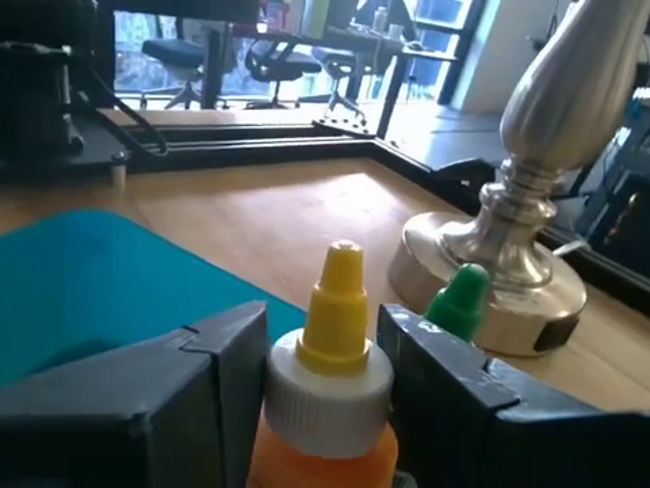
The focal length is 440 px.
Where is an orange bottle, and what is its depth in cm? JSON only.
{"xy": [327, 408], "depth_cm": 8.3}
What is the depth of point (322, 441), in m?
0.085
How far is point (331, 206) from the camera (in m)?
0.405
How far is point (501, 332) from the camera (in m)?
0.263
